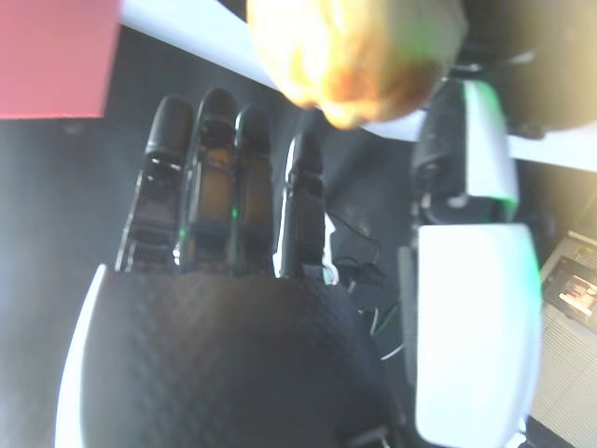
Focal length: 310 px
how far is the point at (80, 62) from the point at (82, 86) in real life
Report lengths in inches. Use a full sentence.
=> In the real scene, the point at (82, 86) and the point at (80, 62) are separated by 0.5 inches, point to point.
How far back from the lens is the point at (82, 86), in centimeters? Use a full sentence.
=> Relative to the camera, the point at (82, 86) sits at a depth of 17.4 centimeters.
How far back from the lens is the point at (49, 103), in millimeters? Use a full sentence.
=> Measured from the camera, the point at (49, 103) is 153 millimeters away.
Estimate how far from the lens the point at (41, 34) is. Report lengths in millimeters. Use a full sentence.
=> The z-distance from the camera to the point at (41, 34) is 138 millimeters.
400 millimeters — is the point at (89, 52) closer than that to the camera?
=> yes
